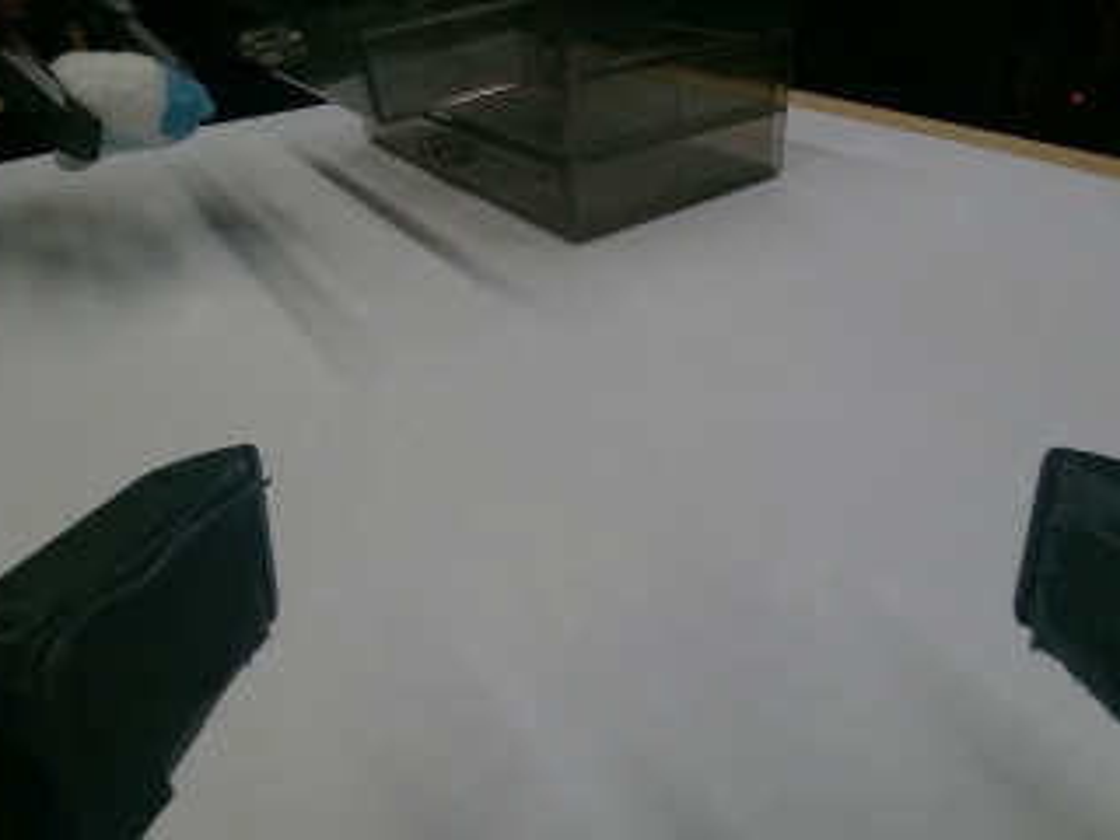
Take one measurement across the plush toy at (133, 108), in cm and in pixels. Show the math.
True size ≈ 3.7 cm
Opposite edges: (133, 54), (133, 148)
Size in pixels = 148 − 54 = 94 px
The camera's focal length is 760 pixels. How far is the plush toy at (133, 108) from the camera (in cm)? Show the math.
Distance = focal length × true size ÷ size in pixels = 760 × 3.7 ÷ 94 = 29.9 cm
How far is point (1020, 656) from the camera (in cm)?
15.5
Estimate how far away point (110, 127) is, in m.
0.305
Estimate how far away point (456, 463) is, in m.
0.219
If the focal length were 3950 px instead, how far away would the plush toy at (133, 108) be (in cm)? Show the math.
Distance = focal length × true size ÷ size in pixels = 3950 × 3.7 ÷ 94 = 155.5 cm
